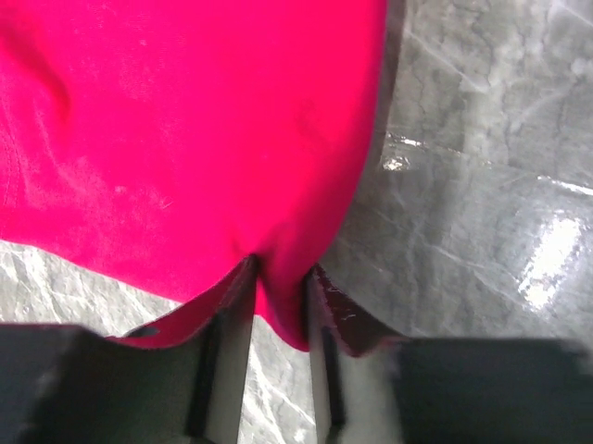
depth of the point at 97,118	6.8 inches
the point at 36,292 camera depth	9.7 inches
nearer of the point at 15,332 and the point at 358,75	the point at 15,332
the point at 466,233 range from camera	4.9 inches
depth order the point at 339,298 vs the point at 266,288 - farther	the point at 266,288
